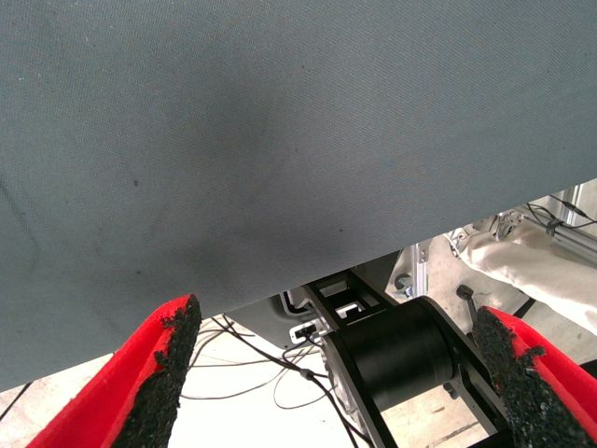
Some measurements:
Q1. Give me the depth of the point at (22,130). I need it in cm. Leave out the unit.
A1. 14.1

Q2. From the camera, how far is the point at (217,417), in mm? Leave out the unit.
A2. 1447

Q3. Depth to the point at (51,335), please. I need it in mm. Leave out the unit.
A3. 180

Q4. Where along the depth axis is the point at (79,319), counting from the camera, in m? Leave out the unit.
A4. 0.181

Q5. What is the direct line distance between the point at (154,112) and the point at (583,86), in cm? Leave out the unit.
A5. 23.9

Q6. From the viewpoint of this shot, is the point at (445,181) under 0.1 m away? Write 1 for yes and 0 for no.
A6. 0

